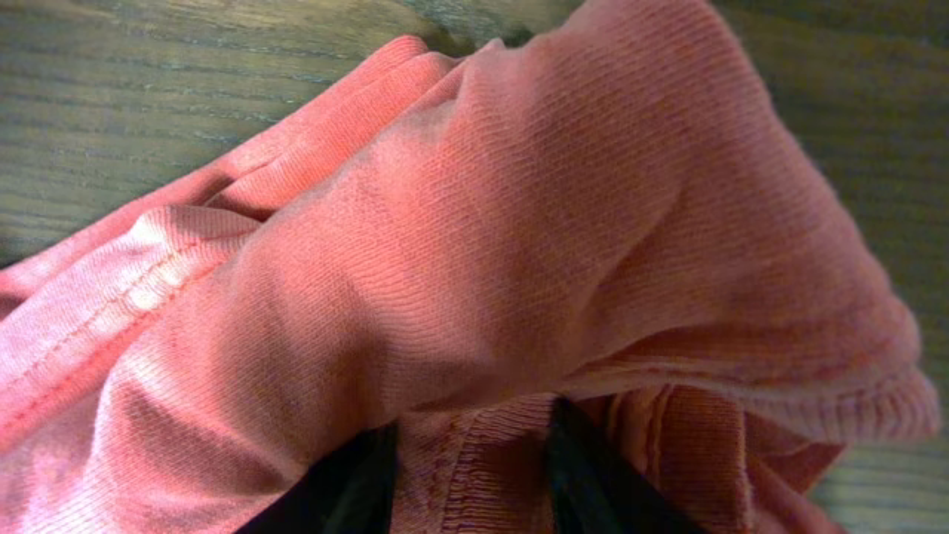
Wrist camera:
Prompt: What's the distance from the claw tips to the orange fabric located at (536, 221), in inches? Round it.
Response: 2

